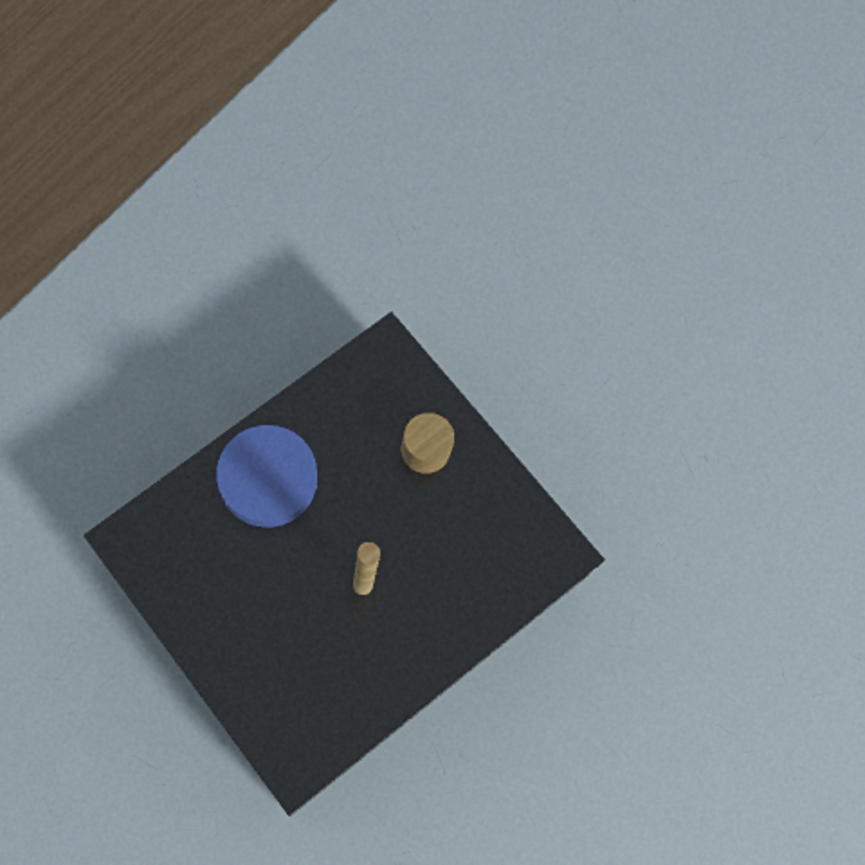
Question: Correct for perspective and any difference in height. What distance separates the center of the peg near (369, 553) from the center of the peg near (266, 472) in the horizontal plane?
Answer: 5.8 centimeters

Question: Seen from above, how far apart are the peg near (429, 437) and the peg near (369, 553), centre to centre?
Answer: 6.2 centimeters

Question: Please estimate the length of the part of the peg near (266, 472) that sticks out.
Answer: 0.9 centimeters

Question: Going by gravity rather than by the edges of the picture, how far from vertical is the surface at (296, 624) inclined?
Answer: 90°

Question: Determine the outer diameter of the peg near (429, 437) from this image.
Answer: 2.0 centimeters

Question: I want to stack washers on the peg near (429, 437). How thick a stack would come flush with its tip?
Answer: 1.8 centimeters

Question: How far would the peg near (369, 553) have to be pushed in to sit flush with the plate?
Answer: 6.2 centimeters

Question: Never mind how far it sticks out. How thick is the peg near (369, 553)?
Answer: 0.8 centimeters

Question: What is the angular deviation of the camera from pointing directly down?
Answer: 18°

